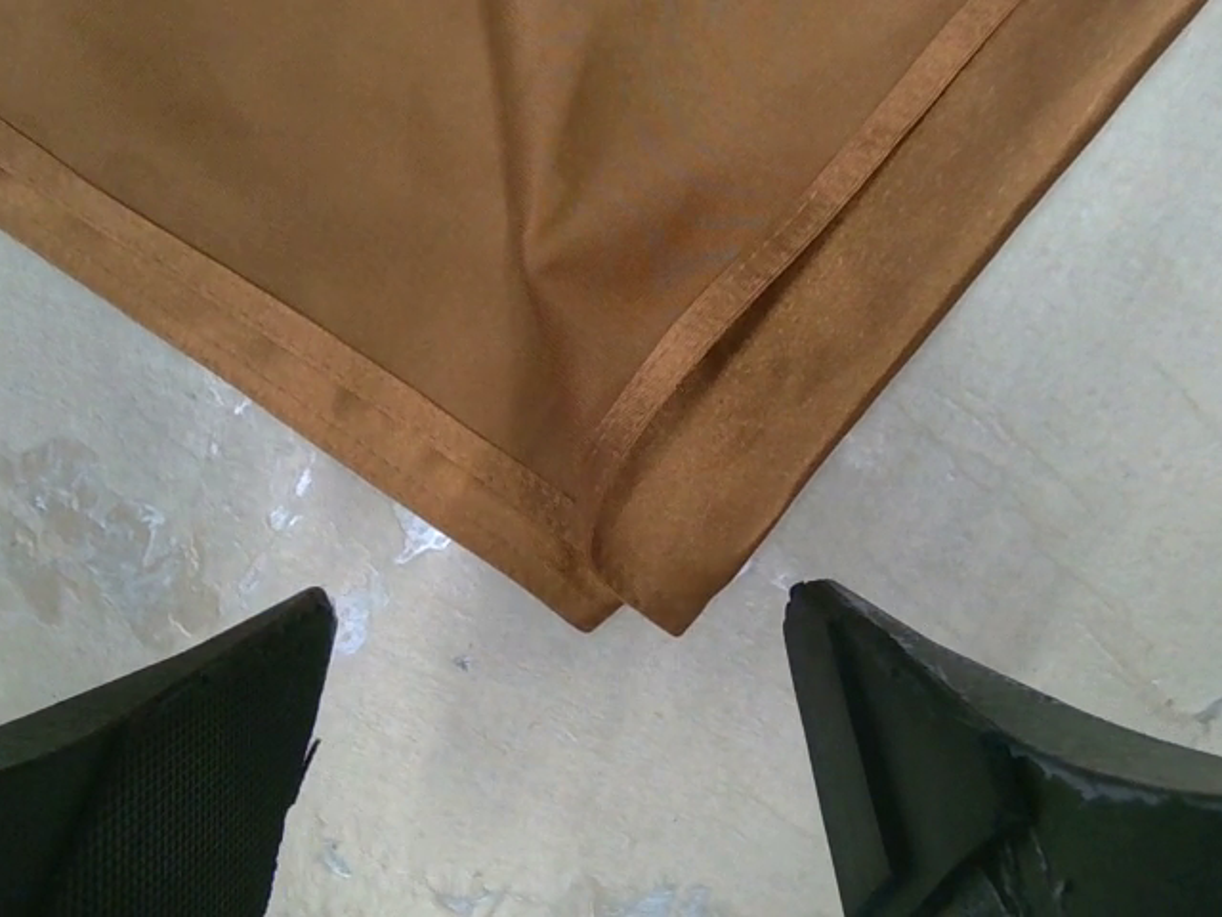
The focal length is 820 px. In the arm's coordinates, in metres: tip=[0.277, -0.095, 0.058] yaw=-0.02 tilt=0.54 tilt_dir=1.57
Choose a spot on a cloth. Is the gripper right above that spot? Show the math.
Cloth: pixel (560, 243)
Going straight down, the gripper lands at: (582, 533)
Offset right in the picture ≈ -0.004 m
Offset up in the picture ≈ 0.062 m
Picture right, in the arm's axes = (cos(yaw), sin(yaw)) = (cos(-0.02), sin(-0.02)) = (1.000, -0.020)
Picture up, in the arm's axes = (-sin(yaw), cos(yaw)) = (0.020, 1.000)
Move = offset right · picture right + offset up · picture up = -0.004 · (1.000, -0.020) + 0.062 · (0.020, 1.000) = (-0.003, 0.062) m
New position = tip + move = (0.277, -0.095) + (-0.003, 0.062) = (0.274, -0.033) m
Distance to move = √((-0.003)² + 0.062²) = 0.062 m
Lined up (within 0.02 m)? 0.062 ≥ 0.02, so no
